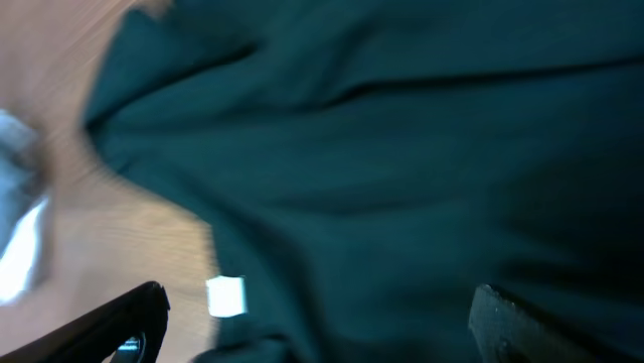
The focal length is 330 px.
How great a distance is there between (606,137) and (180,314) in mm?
311

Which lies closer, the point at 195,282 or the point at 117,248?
the point at 195,282

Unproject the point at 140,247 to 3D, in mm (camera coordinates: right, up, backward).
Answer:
(-176, -66, -320)

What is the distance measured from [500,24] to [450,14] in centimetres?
2.3

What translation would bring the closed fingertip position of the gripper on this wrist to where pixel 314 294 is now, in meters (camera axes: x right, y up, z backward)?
(-0.003, -0.036, -0.106)

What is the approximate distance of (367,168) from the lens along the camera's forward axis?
177 mm

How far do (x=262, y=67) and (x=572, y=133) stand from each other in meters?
0.172

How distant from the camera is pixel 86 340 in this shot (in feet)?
0.206

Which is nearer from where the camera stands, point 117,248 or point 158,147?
point 158,147

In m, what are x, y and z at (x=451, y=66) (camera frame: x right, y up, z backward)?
(0.061, 0.053, -0.151)

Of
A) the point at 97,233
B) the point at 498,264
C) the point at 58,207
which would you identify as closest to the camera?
the point at 498,264

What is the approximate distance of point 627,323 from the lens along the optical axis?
0.119 meters

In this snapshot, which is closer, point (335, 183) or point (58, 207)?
point (335, 183)

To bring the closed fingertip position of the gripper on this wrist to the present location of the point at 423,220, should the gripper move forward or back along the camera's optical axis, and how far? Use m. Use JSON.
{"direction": "forward", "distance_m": 0.066}

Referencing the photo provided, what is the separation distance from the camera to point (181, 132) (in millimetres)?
271

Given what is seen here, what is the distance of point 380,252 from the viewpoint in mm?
174

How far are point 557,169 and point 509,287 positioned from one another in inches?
2.11

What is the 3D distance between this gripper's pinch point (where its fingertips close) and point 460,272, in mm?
87

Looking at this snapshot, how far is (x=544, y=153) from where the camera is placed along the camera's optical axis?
0.132 m

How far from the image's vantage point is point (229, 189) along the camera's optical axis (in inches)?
9.50

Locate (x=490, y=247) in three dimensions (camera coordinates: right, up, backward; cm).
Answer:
(7.6, -3.0, -14.4)

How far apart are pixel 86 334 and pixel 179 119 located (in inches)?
9.31

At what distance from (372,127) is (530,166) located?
0.075 m

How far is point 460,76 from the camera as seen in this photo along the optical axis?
149 mm

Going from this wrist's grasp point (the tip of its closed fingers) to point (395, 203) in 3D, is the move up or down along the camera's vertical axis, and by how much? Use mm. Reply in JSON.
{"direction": "up", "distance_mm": 23}

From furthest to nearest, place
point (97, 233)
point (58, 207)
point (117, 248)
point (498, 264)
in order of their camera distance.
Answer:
point (58, 207), point (97, 233), point (117, 248), point (498, 264)

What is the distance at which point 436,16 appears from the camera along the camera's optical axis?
0.154 metres
